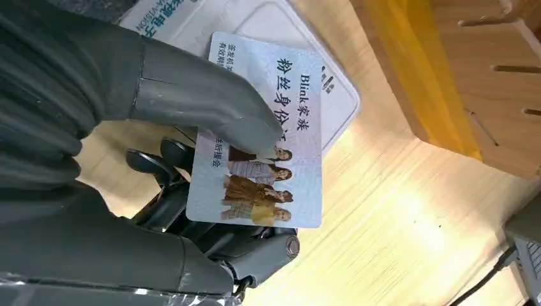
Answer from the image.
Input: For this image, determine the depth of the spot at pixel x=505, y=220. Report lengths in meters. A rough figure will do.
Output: Approximately 0.37 m
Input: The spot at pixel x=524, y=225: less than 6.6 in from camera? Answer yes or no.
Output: No
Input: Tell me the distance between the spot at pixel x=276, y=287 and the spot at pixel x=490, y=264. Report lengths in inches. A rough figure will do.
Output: Approximately 13 in
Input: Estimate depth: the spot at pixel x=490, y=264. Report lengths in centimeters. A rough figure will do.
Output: Approximately 39 cm
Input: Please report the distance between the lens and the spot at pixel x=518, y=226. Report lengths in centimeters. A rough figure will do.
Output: Approximately 35 cm
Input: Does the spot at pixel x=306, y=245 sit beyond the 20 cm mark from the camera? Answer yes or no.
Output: Yes
